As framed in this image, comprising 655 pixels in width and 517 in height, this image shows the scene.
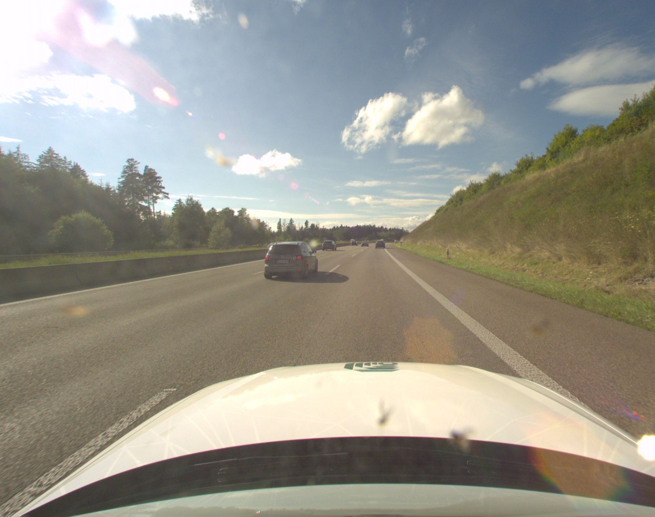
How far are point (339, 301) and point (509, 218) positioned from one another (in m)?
21.6

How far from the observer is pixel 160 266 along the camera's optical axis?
17649 mm

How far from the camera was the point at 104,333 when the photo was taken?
251 inches

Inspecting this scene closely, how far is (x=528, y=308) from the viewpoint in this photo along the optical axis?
678 cm

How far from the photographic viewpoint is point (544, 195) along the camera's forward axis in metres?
25.5

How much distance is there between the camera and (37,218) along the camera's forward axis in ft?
191

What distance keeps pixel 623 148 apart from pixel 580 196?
5706mm

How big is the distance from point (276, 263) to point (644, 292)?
10989mm

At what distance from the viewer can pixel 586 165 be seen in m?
23.4

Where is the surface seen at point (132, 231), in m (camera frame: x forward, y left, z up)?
(81.57, 44.14, 6.55)

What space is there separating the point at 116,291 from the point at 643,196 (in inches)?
774

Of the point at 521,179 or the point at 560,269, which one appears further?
the point at 521,179

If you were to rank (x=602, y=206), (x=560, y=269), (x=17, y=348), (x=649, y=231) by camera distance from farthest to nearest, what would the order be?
(x=602, y=206) → (x=560, y=269) → (x=649, y=231) → (x=17, y=348)

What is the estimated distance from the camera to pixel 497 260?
62.5 ft

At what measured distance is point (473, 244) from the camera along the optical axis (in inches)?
1027

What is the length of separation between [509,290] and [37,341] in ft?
34.6

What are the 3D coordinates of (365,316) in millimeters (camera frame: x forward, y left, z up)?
(6630, -817, -1150)

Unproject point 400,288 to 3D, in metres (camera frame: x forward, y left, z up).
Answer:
(10.28, -2.40, -0.94)

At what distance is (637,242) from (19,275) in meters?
19.4

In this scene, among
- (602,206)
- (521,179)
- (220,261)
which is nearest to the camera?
(602,206)

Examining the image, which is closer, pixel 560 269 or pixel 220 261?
pixel 560 269

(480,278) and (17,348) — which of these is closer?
(17,348)

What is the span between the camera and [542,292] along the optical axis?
8.56 metres
